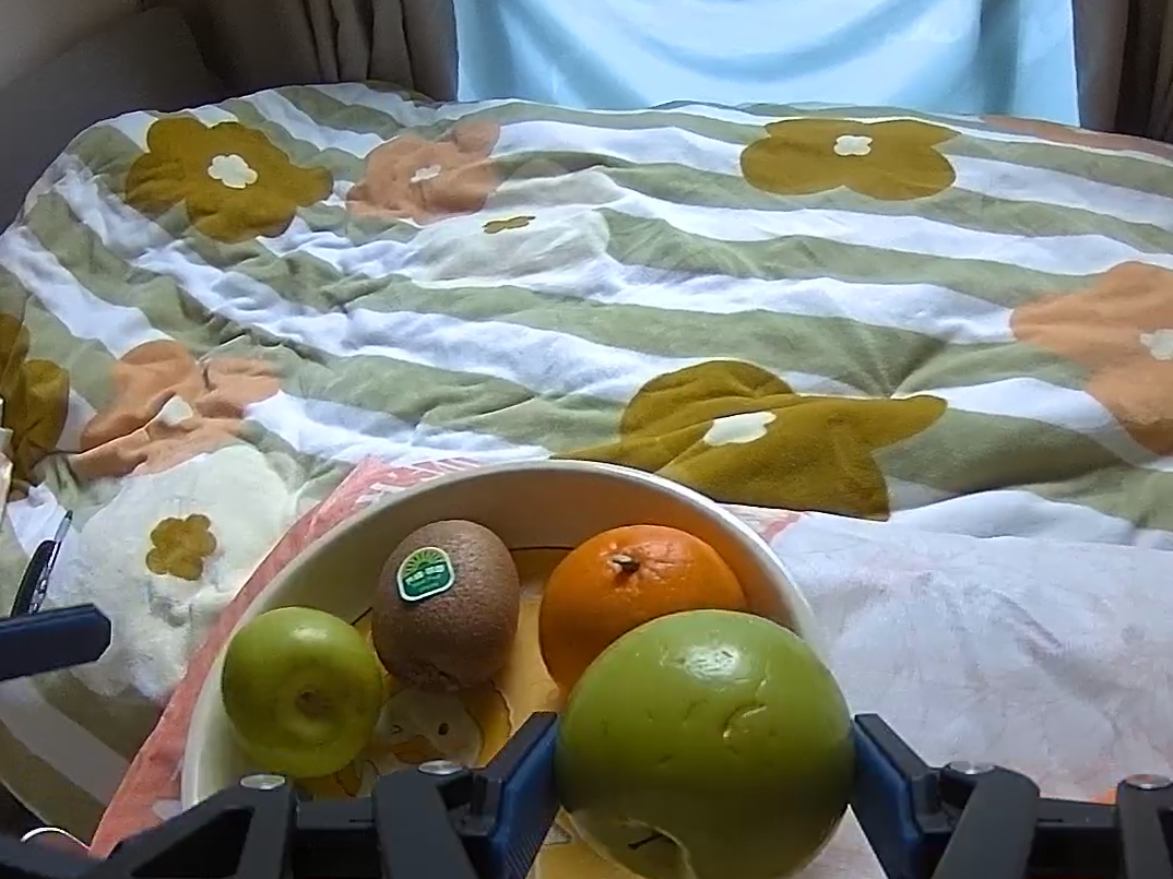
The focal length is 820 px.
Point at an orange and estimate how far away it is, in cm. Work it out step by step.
Pixel: (625, 578)
Edges: (539, 631), (716, 551)
Apparent size = sqrt((716 - 539)**2 + (631 - 551)**2) = 194 px
Real size ~ 5.6 cm
Distance from the camera = focal length * real size / apparent size = 820 * 5.6 / 194 = 23.7 cm
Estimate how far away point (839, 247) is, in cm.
79.0
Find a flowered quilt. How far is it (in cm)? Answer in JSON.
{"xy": [990, 327], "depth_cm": 69.3}
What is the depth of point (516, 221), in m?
0.896
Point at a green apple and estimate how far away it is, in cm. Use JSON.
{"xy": [304, 686], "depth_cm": 21.4}
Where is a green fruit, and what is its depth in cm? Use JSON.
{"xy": [703, 740], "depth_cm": 11.3}
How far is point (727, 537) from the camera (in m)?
0.256
